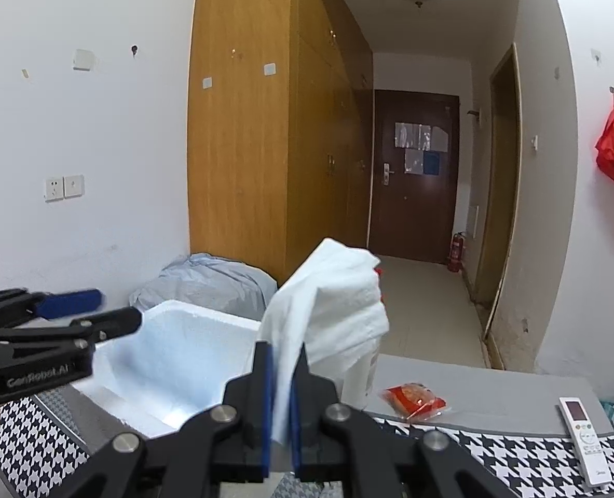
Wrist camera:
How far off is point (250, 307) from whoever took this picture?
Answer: Approximately 1.4 meters
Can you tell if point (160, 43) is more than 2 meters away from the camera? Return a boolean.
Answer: False
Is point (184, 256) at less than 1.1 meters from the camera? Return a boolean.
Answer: False
